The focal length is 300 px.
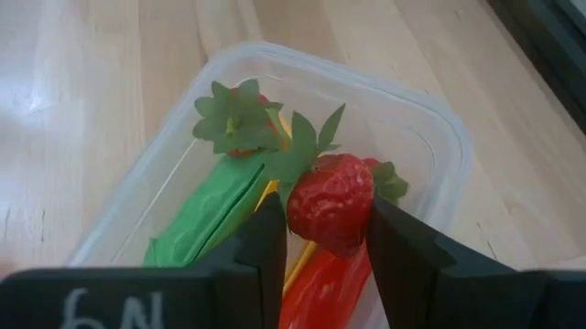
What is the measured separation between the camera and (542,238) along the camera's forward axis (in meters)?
0.146

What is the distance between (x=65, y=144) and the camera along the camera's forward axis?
210mm

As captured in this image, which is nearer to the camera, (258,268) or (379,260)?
(258,268)

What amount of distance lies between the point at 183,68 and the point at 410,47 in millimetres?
160

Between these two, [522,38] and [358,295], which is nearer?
[358,295]

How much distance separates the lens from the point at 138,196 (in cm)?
18.7

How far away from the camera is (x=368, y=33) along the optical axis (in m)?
0.204

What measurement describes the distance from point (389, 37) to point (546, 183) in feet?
0.412

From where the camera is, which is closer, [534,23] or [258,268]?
[258,268]

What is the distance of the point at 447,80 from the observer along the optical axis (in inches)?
7.21

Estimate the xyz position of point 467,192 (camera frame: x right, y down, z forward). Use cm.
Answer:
(9.4, 1.5, 15.9)

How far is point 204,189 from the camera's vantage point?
0.145 meters

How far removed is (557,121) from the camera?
16.4cm

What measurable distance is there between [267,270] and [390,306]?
36 millimetres

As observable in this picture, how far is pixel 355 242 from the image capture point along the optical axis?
0.308 feet

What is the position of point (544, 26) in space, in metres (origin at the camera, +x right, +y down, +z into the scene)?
(0.151, -0.083, 0.177)
